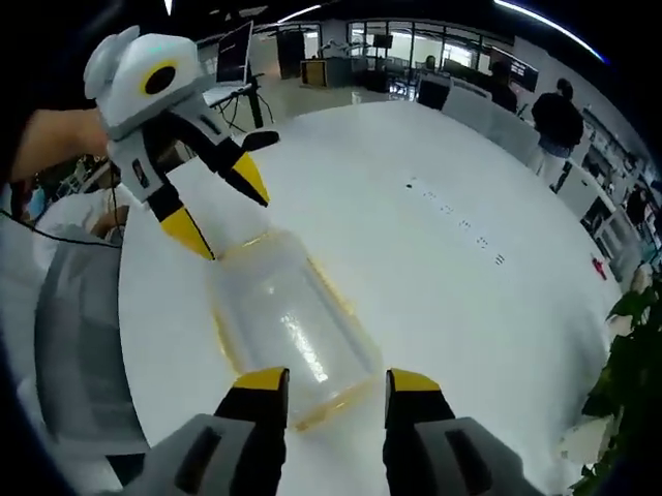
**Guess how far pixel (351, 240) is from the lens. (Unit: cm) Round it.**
31 cm

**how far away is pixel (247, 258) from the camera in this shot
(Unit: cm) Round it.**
29 cm

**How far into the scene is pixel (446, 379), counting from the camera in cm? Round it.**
20 cm

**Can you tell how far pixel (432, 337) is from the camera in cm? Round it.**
23 cm

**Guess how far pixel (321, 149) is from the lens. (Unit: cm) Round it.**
45 cm

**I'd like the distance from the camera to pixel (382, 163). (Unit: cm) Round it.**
42 cm

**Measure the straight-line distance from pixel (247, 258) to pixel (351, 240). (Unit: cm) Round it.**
15 cm

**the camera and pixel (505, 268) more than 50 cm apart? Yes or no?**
no

